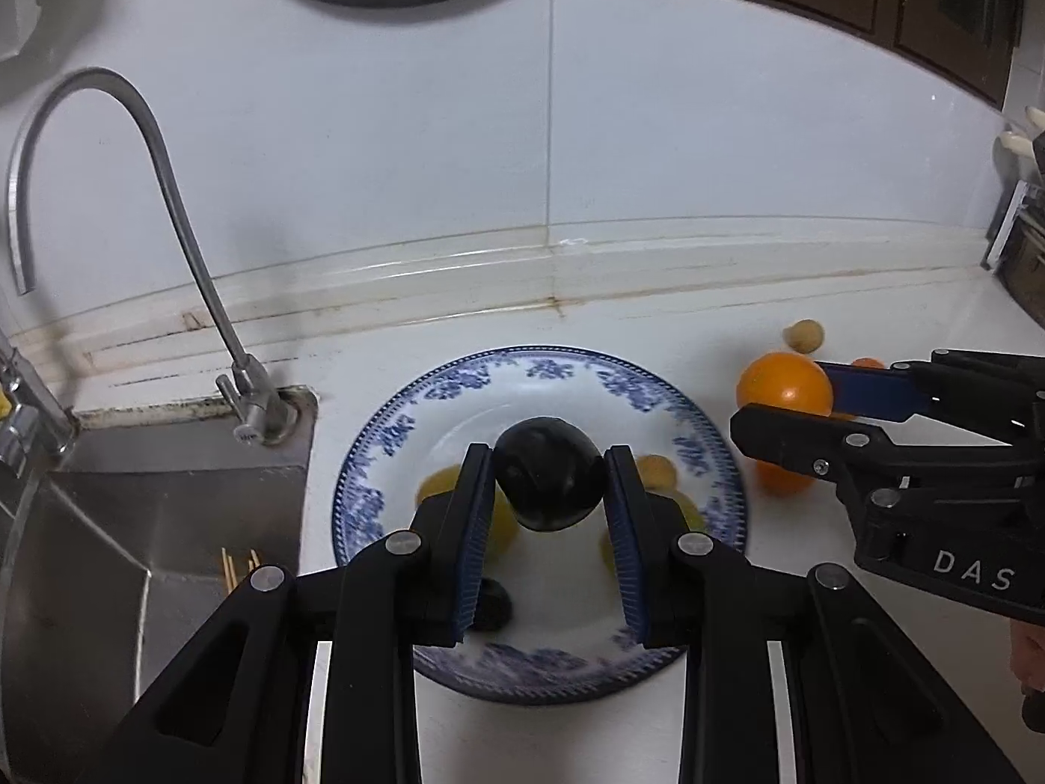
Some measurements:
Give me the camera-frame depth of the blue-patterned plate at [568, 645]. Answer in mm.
approximately 169 mm

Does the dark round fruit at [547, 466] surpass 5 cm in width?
no

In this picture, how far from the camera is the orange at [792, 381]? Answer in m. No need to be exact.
approximately 0.14 m

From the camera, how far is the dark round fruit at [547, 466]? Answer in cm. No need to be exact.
approximately 11 cm

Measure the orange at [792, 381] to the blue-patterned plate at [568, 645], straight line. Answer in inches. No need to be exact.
approximately 6 in

